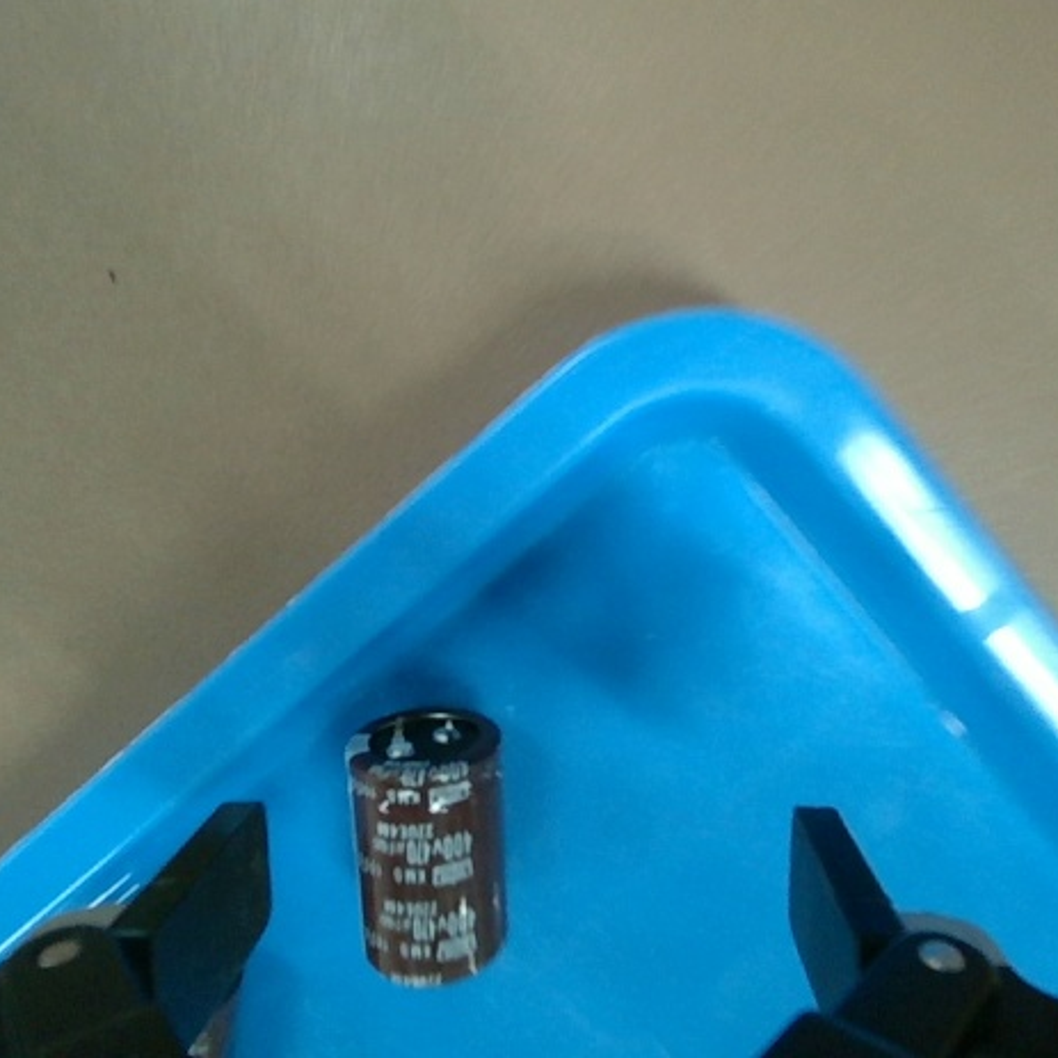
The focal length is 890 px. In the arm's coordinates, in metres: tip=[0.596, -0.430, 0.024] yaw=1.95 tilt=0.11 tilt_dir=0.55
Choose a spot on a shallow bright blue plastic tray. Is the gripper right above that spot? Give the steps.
Shallow bright blue plastic tray: at (723, 611)
Spot straight below the gripper: (535, 786)
Offset right in the image ≈ 0.040 m
Offset up in the image ≈ 0.039 m
Image right, in the arm's axes = (cos(yaw), sin(yaw)) = (cos(1.95), sin(1.95)) = (-0.370, 0.929)
Image up, in the arm's axes = (-sin(yaw), cos(yaw)) = (-0.929, -0.370)
Move = offset right × image right + offset up × image up = 0.040 × (-0.370, 0.929) + 0.039 × (-0.929, -0.370) = (-0.051, 0.023) m
Target = tip + move = (0.596, -0.430) + (-0.051, 0.023) = (0.545, -0.407) m
Length of the move = √((-0.051)² + 0.023²) = 0.056 m
Lined up (within 0.02 m)? 0.056 ≥ 0.02, so no
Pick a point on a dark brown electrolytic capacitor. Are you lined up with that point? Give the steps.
Dark brown electrolytic capacitor: at (423, 766)
Spot straight below the gripper: (535, 786)
Offset right in the image ≈ -0.017 m
Offset up in the image ≈ 0.021 m
Image right, in the arm's axes = (cos(yaw), sin(yaw)) = (cos(1.95), sin(1.95)) = (-0.370, 0.929)
Image up, in the arm's axes = (-sin(yaw), cos(yaw)) = (-0.929, -0.370)
Move = offset right × image right + offset up × image up = -0.017 × (-0.370, 0.929) + 0.021 × (-0.929, -0.370) = (-0.013, -0.024) m
Target = tip + move = (0.596, -0.430) + (-0.013, -0.024) = (0.583, -0.454) m
Length of the move = √((-0.013)² + (-0.024)²) = 0.027 m
Lined up (within 0.02 m)? 0.027 ≥ 0.02, so no
